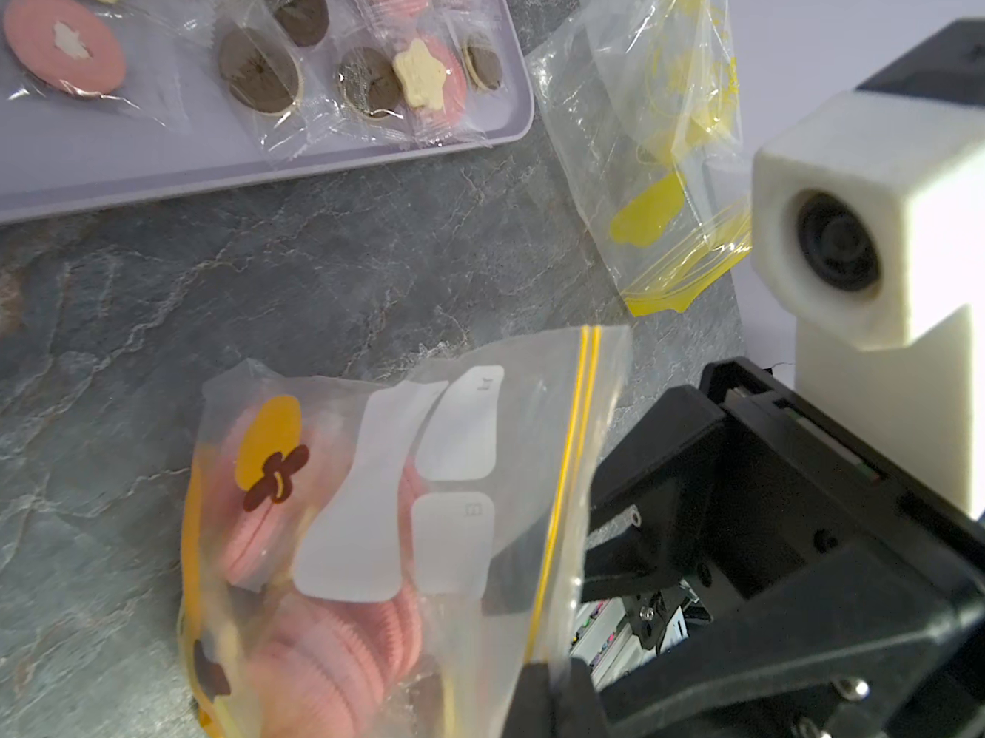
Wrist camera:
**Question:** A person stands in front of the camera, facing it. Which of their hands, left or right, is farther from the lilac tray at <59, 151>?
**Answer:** left

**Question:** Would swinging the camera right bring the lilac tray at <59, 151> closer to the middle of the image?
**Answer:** no

